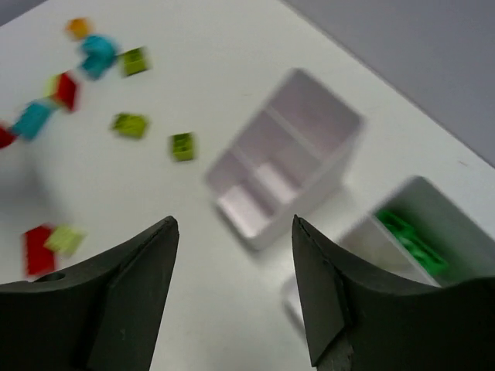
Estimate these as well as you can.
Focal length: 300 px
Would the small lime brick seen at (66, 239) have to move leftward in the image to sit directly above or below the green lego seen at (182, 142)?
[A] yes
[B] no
[B] no
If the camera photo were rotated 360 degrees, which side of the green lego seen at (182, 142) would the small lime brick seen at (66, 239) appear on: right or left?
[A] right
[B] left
[B] left
